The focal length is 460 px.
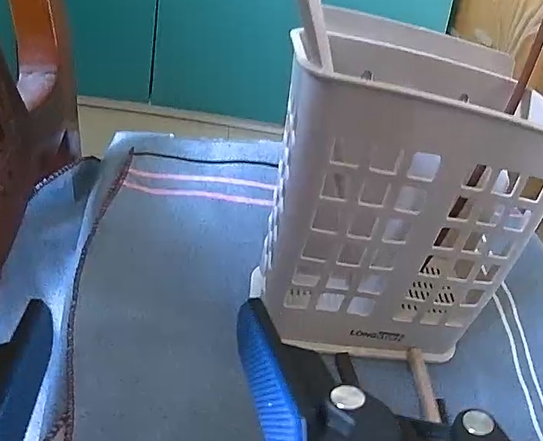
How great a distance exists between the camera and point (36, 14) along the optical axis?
0.245m

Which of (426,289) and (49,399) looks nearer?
(49,399)

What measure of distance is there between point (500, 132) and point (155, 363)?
197 millimetres

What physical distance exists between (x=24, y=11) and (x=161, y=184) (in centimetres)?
15.5

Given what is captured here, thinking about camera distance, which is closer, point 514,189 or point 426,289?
point 514,189

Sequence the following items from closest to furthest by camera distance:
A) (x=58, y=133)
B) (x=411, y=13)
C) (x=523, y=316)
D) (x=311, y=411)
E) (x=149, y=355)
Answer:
(x=311, y=411) → (x=149, y=355) → (x=58, y=133) → (x=523, y=316) → (x=411, y=13)

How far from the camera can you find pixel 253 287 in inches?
10.83

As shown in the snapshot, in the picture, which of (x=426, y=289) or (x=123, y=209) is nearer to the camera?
(x=426, y=289)

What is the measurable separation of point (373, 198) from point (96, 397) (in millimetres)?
157

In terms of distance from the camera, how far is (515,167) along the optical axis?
198mm

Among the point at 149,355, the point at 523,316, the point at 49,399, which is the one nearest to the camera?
the point at 49,399

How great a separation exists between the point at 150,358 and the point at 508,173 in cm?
20.0

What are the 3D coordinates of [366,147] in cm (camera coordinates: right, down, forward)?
(4.1, -3.0, 19.3)

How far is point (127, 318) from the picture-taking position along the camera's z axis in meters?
0.233

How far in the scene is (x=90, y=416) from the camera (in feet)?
0.600

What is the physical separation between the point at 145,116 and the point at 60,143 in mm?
1114

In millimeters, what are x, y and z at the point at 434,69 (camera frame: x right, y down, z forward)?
(94, -79, 235)

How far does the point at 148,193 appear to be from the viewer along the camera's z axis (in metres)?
0.312

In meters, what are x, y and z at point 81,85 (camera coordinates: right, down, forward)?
(-0.559, -0.412, 1.257)

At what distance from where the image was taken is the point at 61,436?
16.9cm

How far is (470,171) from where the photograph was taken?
199mm

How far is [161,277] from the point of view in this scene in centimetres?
26.1

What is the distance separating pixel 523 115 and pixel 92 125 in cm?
120.0
